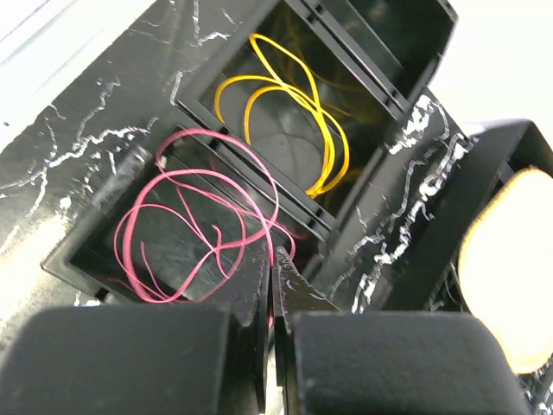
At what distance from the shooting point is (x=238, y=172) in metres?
0.224

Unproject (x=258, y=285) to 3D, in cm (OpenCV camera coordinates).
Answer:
(-0.5, 2.1, 9.5)

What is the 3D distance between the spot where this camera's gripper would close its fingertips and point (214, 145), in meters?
0.099

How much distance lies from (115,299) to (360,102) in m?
0.238

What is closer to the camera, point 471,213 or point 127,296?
point 127,296

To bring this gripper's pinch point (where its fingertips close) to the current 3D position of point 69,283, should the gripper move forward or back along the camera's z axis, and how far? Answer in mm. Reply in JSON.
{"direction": "forward", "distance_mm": 34}

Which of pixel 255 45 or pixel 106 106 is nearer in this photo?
pixel 255 45

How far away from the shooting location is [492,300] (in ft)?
1.209

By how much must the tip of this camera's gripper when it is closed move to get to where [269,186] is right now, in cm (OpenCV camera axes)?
(-0.4, -3.6, 8.3)

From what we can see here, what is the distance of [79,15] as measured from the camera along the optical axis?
10.92 inches

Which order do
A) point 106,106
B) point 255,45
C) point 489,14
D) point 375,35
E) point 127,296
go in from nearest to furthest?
point 127,296, point 255,45, point 106,106, point 489,14, point 375,35

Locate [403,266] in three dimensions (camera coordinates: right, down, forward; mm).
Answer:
(143, 64, 384)

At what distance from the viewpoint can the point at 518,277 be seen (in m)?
0.396

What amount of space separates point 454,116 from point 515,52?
0.351ft

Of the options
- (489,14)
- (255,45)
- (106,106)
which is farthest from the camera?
(489,14)

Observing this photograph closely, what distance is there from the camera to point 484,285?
361mm

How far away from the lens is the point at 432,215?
403 mm

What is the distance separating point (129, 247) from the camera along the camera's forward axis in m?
0.266

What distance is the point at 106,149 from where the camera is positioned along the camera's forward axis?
26.1 cm

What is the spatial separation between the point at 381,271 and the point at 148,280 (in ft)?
0.793

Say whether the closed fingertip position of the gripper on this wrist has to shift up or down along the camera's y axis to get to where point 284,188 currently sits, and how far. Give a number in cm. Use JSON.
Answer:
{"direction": "up", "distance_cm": 3.5}

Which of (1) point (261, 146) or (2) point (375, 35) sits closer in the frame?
(1) point (261, 146)

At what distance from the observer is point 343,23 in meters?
0.348

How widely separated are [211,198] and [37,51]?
176 millimetres

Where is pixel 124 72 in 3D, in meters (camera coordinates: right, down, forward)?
(-0.122, -0.111, 0.267)

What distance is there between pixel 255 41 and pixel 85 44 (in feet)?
0.457

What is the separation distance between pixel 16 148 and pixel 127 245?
10.2cm
